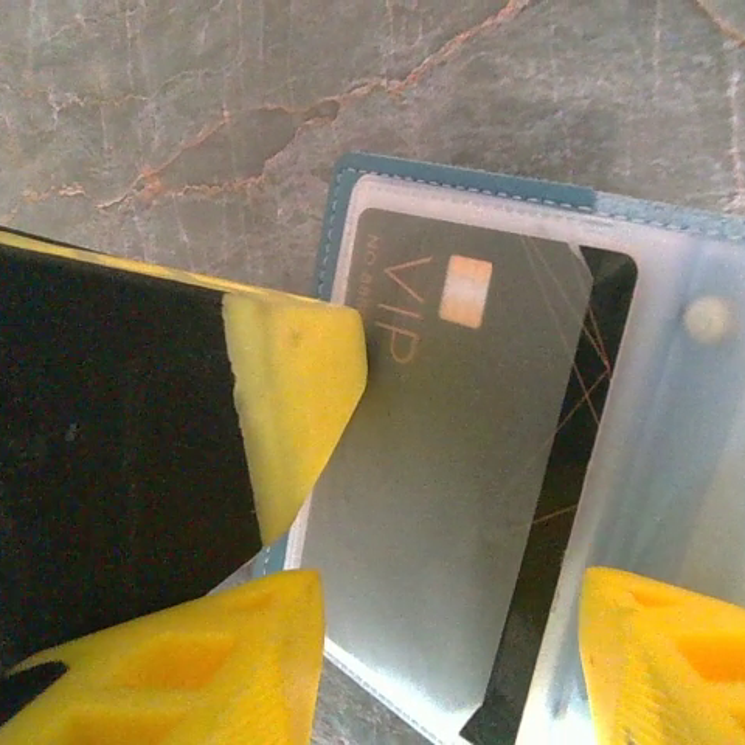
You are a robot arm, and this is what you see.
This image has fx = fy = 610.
[request] Suppose you drive the end effector forward by 4 cm. Would you still come up short of the grey credit card?
[reply] no
[request] Suppose you drive the end effector forward by 8.7 cm. Would you still come up short of the open card holder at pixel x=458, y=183?
[reply] no
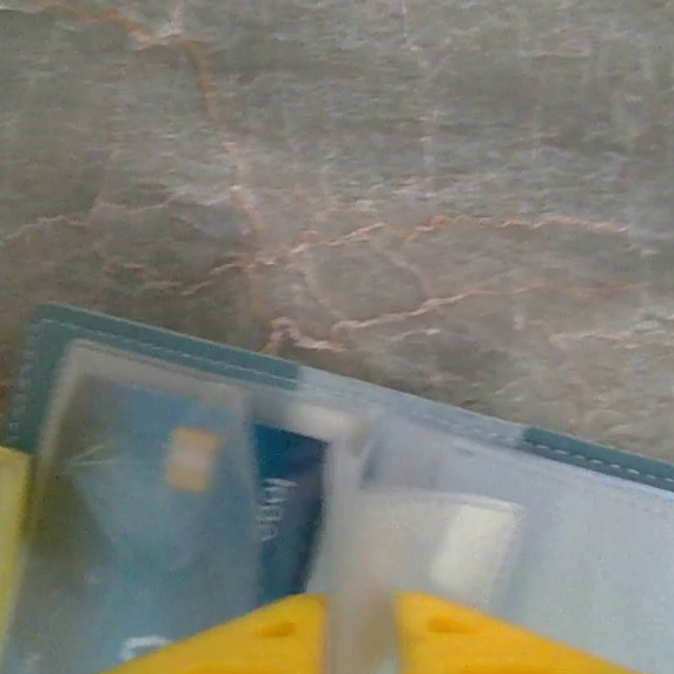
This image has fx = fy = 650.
[request] Suppose you drive the end effector forward by 7.1 cm. Would you still come up short of the blue card at pixel x=284, y=483?
[reply] no
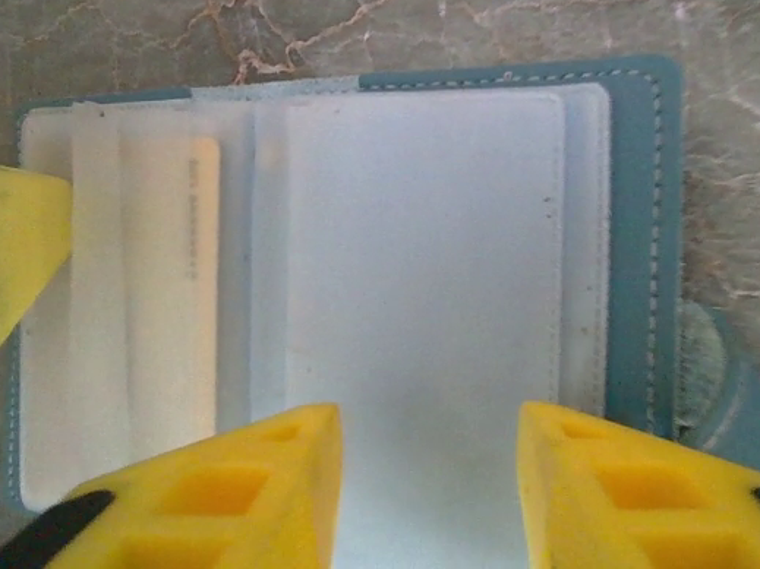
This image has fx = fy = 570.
[request] Suppose you drive the end effector forward by 3 cm. Would you still come up short of the card holder at pixel x=636, y=233?
[reply] no
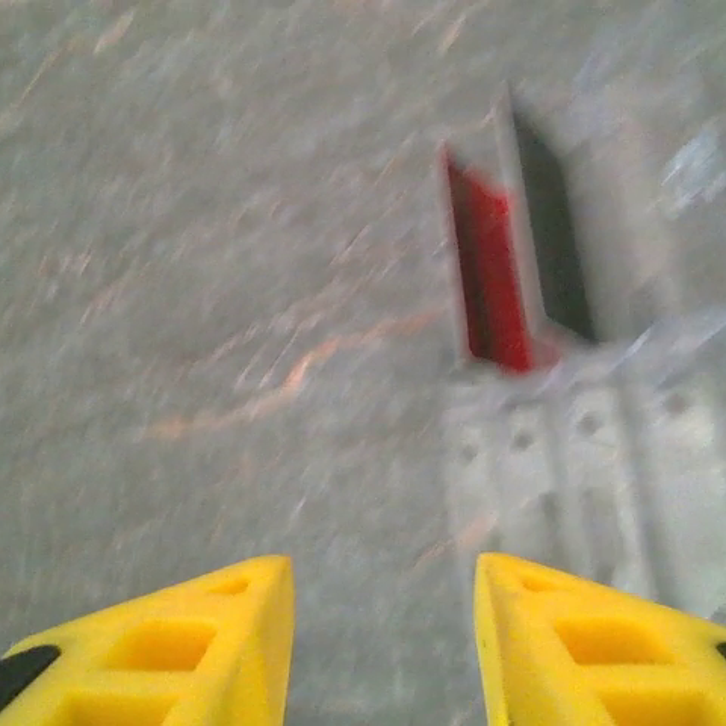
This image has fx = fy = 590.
[request] Suppose you drive the end effector forward by 40 cm. Would you still come up short of the red card at pixel x=489, y=280?
[reply] no
